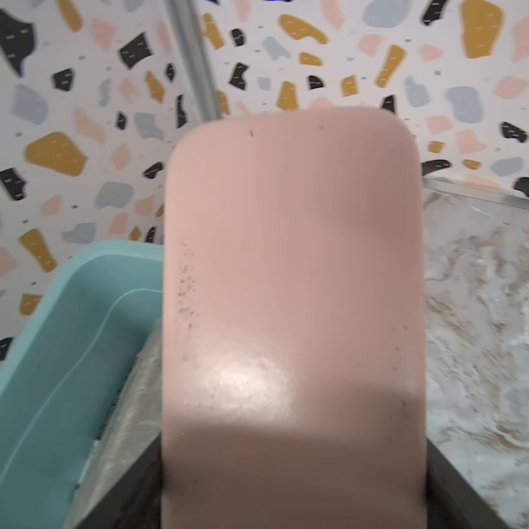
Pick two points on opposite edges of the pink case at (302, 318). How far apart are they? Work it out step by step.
Actual size ≈ 6.4 cm
Endpoints: (163, 318), (423, 318)
Size in the image = 423 - 163 = 260 px
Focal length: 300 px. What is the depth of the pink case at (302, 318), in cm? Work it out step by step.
Depth = focal length × actual size / size in the image = 300 × 6.4 / 260 = 7.4 cm
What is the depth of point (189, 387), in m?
0.07
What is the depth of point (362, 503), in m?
0.07
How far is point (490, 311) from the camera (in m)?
0.37
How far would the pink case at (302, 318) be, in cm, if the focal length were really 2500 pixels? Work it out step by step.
Depth = focal length × actual size / size in the image = 2500 × 6.4 / 260 = 61.5 cm
